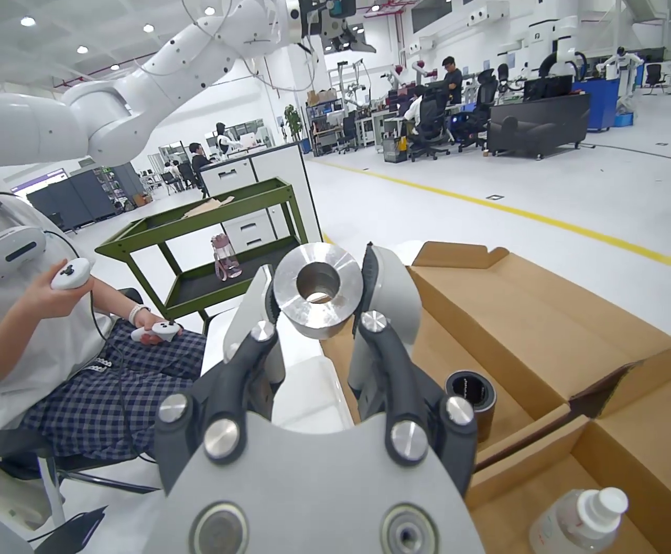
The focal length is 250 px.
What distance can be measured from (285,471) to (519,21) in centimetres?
689.0

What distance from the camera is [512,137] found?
3076mm

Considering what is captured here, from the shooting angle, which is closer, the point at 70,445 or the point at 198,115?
the point at 70,445

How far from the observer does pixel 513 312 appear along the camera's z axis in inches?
14.49

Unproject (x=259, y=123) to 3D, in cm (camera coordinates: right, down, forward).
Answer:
(-164.0, -352.8, 604.5)

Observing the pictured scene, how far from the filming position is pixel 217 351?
537 mm

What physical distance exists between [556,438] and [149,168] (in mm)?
7402

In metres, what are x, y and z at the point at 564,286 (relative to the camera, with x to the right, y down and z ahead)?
(0.437, 0.036, 0.428)

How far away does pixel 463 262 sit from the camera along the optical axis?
1.705ft

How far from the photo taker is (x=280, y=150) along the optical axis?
67.73 inches

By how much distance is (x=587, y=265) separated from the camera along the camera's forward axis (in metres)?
1.266

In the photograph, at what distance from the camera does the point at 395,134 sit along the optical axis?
14.221ft

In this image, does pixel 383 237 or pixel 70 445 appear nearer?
pixel 70 445

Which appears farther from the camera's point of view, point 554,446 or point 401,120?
point 401,120

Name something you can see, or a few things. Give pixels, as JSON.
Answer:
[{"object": "ring", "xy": [318, 292]}]

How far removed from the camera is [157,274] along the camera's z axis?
257.2 centimetres

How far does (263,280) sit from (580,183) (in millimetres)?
3287

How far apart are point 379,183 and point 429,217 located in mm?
1489
